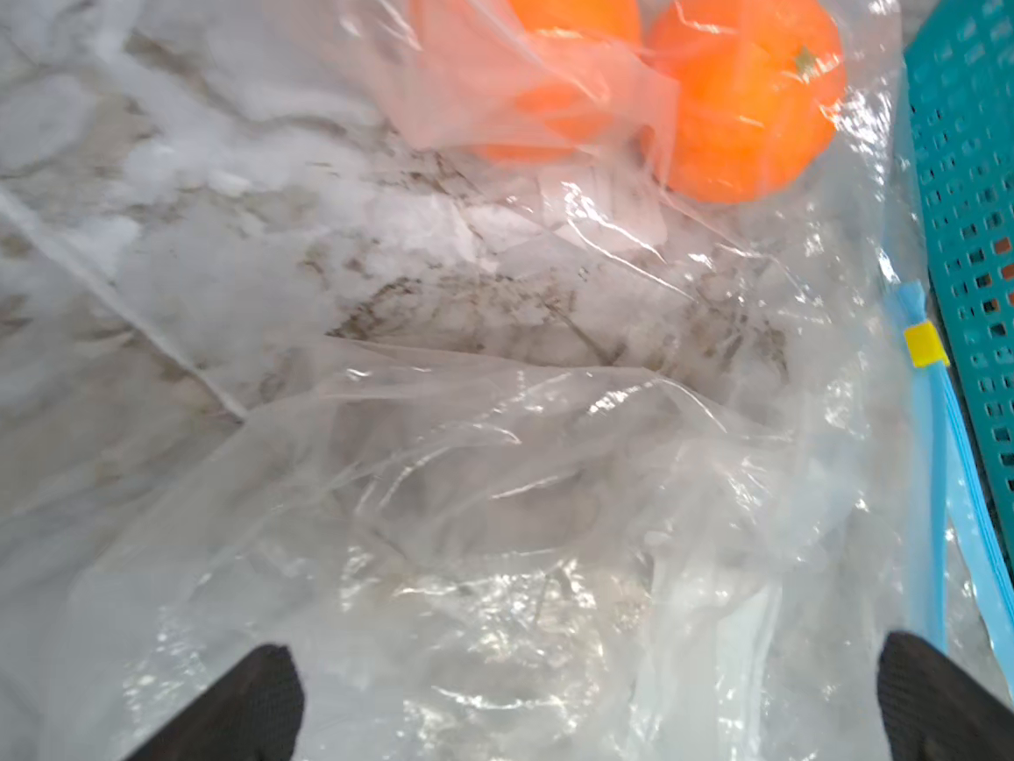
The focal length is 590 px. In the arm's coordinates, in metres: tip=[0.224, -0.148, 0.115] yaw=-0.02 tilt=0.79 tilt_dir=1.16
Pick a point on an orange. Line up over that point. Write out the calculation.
Orange: at (748, 38)
Going straight down, the gripper lands at: (473, 582)
Gap right in the picture ≈ 0.069 m
Gap up in the picture ≈ 0.158 m
Picture right, in the arm's axes = (cos(yaw), sin(yaw)) = (cos(-0.02), sin(-0.02)) = (1.000, -0.020)
Picture up, in the arm's axes = (-sin(yaw), cos(yaw)) = (0.020, 1.000)
Move = gap right × picture right + gap up × picture up = 0.069 × (1.000, -0.020) + 0.158 × (0.020, 1.000) = (0.072, 0.157) m
Target = tip + move = (0.224, -0.148) + (0.072, 0.157) = (0.296, 0.009) m
Length of the move = √(0.072² + 0.157²) = 0.173 m
Lined up before the move (within 0.02 m)? 0.173 ≥ 0.02, so no
